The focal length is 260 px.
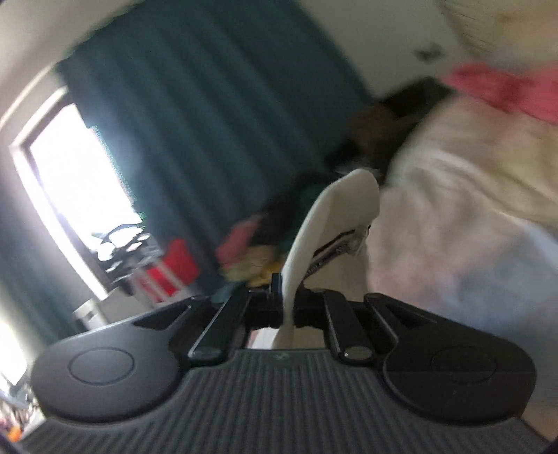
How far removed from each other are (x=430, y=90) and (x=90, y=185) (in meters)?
2.36

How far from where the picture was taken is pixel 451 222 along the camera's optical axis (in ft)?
1.22

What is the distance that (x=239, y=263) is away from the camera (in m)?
1.32

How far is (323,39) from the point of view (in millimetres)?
1557

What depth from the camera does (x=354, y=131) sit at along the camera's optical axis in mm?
1497

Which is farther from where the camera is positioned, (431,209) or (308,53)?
(308,53)

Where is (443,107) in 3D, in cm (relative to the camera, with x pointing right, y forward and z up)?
(44.1, 57.4, 31.3)

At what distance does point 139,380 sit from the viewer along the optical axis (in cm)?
4.5

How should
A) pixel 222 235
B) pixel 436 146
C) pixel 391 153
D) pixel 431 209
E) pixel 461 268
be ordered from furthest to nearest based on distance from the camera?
pixel 222 235 → pixel 391 153 → pixel 436 146 → pixel 431 209 → pixel 461 268

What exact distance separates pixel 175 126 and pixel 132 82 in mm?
515

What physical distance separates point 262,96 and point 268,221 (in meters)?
0.83

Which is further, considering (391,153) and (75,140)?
(75,140)

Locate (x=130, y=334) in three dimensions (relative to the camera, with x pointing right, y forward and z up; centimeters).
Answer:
(-4.5, 6.0, -3.3)

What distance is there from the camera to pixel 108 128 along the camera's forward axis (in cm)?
143.4

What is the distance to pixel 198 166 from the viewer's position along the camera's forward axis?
1.56 m

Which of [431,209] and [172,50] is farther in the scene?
[172,50]

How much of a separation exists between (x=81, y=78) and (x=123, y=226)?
135.3cm

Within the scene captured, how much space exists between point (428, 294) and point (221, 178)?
57.82 inches

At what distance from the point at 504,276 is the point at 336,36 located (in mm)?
1912

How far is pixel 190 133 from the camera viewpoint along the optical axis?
4.985 feet

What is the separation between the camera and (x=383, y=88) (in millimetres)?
1577

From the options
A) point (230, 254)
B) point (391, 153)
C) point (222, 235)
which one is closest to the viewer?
point (391, 153)

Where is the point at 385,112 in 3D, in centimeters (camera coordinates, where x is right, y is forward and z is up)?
(57.7, 132.0, 61.2)
